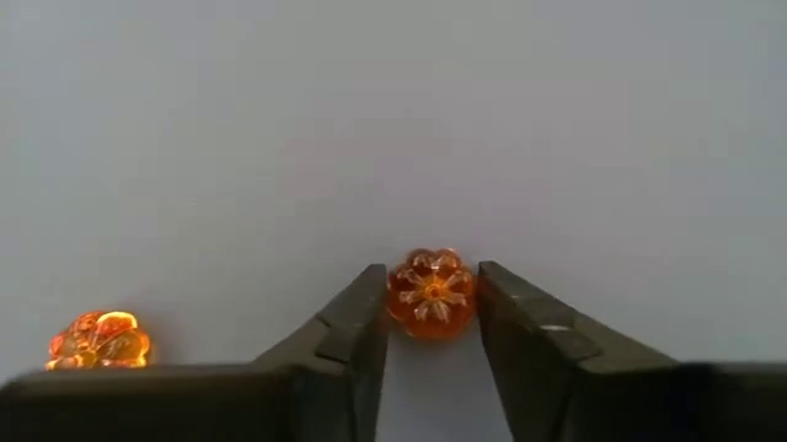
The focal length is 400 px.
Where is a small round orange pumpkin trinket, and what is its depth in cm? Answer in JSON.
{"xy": [429, 298], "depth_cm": 9.3}
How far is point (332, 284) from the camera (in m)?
0.105
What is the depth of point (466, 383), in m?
0.100
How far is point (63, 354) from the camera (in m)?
0.094
